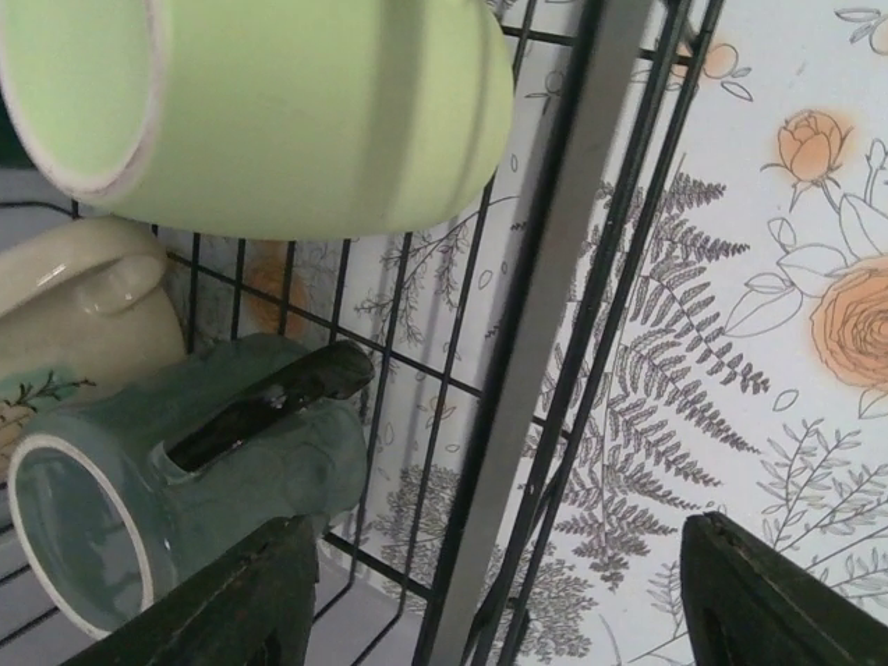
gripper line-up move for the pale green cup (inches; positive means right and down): (-1.7, -2.4)
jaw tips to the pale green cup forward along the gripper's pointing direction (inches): 2.0
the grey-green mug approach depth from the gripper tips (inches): 3.7
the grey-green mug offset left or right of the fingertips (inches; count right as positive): -2.7
